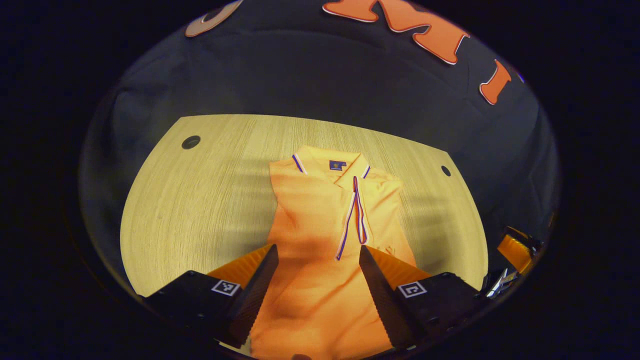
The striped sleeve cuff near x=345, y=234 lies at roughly 10.5 in from the camera.
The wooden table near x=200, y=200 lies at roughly 9.6 in from the camera.
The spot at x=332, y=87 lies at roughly 13.8 in from the camera.
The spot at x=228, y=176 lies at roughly 11.4 in from the camera.
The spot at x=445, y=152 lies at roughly 23.2 in from the camera.
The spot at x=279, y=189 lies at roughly 11.4 in from the camera.
